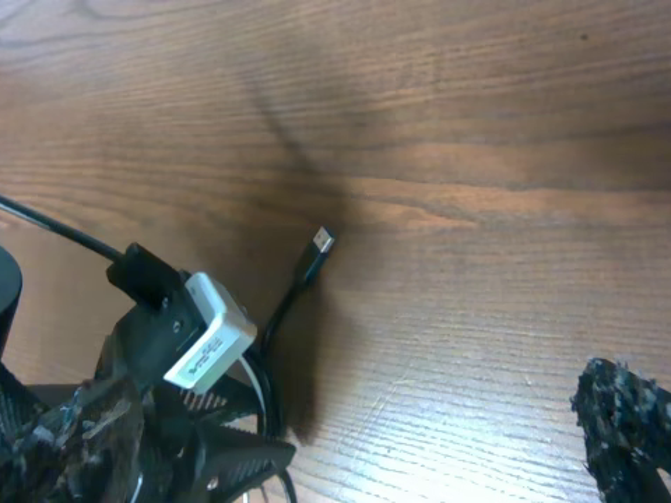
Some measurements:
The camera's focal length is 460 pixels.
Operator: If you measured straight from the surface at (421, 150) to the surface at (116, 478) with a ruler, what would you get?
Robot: 9.3 inches
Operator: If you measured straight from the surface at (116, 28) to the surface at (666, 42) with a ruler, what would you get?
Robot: 18.4 inches
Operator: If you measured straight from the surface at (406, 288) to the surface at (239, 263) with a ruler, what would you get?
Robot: 5.1 inches
